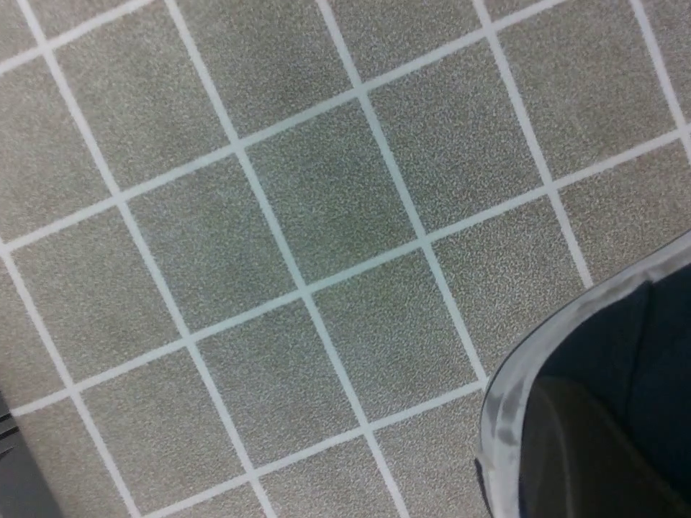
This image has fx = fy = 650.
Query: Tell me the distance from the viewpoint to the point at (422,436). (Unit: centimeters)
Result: 20.2 centimeters
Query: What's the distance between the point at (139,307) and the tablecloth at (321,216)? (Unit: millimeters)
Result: 63 millimeters
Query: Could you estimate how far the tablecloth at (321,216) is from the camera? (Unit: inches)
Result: 7.6 inches
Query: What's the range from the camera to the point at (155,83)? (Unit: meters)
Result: 0.189 meters
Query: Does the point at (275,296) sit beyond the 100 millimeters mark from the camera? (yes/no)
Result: yes
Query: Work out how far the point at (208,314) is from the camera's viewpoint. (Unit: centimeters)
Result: 19.9 centimeters
